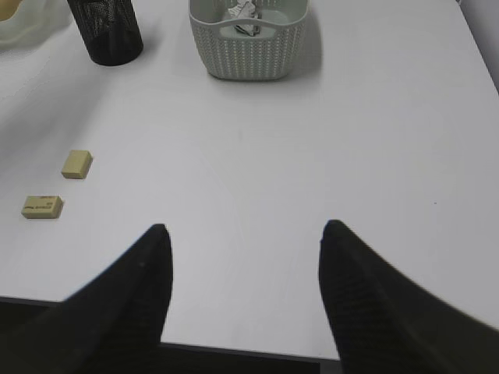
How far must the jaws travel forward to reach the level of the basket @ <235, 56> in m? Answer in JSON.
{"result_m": 0.389}
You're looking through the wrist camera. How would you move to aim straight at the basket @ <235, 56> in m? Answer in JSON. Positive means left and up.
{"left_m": 0.008, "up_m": 0.009}
